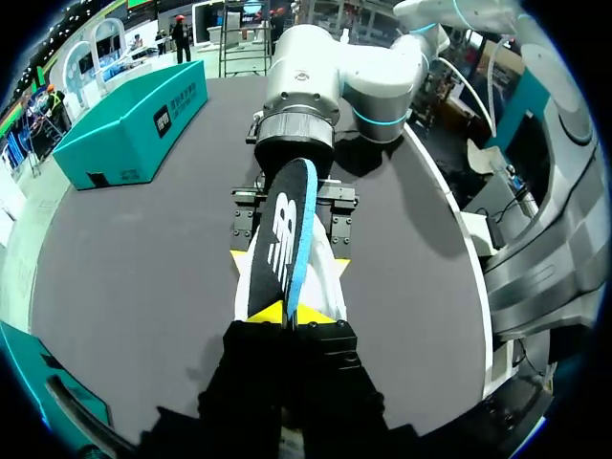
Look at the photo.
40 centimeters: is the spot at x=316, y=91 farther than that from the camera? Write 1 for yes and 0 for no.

0

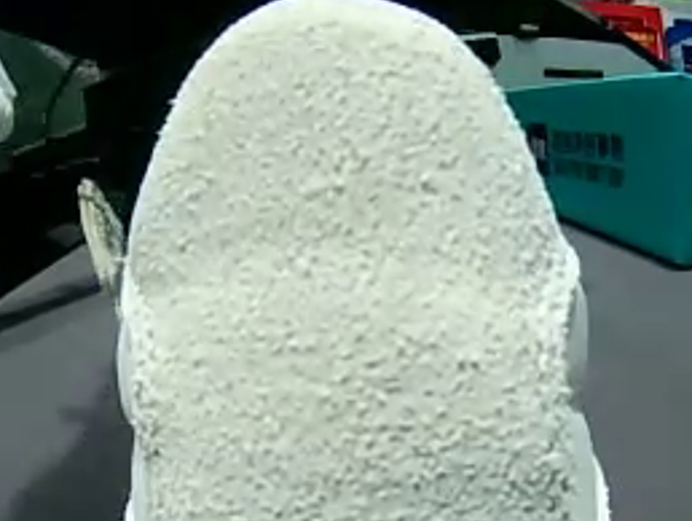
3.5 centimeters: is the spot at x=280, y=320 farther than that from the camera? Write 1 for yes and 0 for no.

1

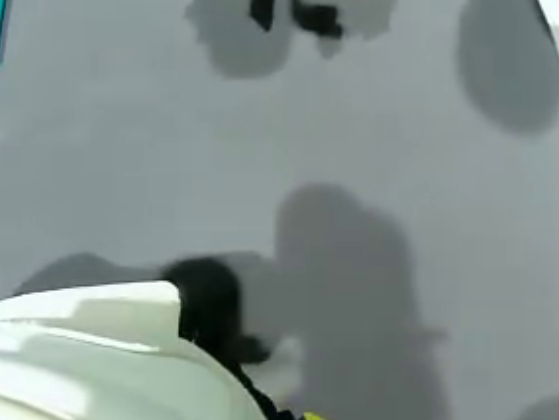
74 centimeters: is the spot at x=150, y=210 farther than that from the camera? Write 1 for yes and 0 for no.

0

